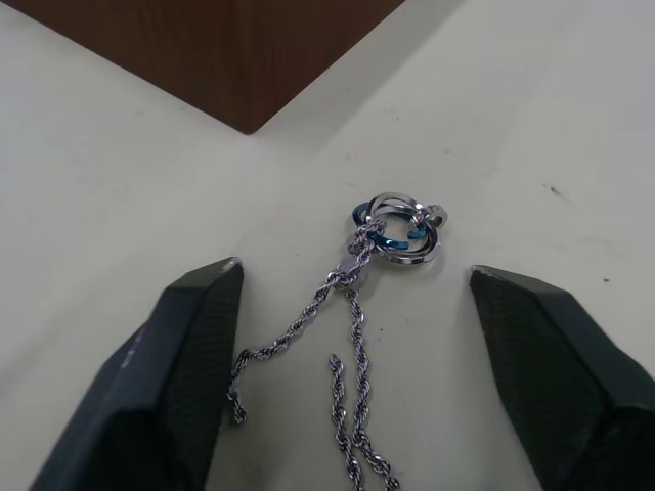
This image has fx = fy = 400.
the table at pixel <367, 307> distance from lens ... 9.7 centimetres
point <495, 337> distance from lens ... 9.1 centimetres
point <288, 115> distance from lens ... 13.2 centimetres
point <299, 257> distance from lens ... 10.1 centimetres
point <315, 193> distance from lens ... 11.3 centimetres
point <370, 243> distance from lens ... 10.4 centimetres
